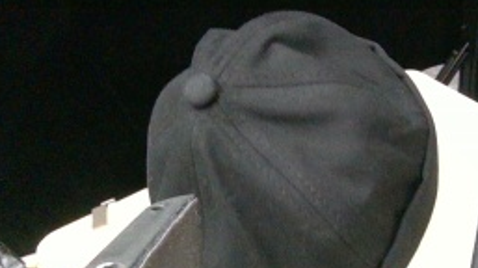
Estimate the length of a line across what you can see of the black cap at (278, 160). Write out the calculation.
Real span ≈ 15.8 cm
Edges: (167, 86), (413, 250)
Span in the image = √((413 − 167)² + (250 − 86)²) = 296 px
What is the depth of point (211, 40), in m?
0.217
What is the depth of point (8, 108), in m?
0.997
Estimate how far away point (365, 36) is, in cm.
128.6
